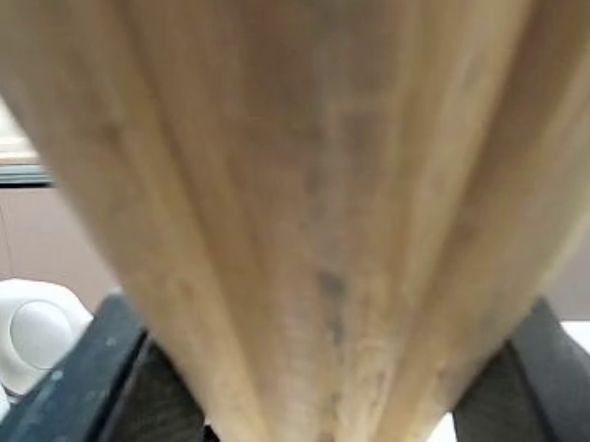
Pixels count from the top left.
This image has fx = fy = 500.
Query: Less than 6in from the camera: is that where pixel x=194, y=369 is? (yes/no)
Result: yes
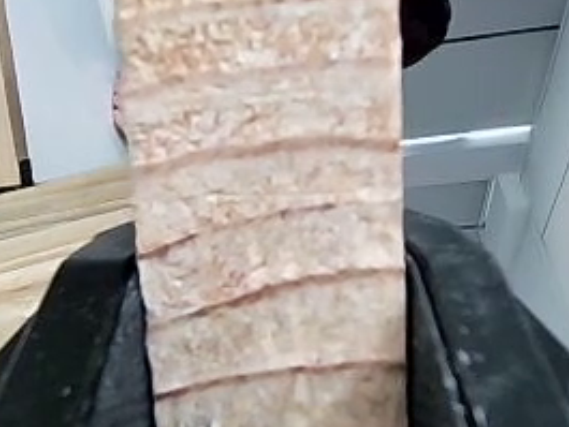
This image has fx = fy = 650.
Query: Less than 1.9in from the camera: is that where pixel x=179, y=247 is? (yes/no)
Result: no
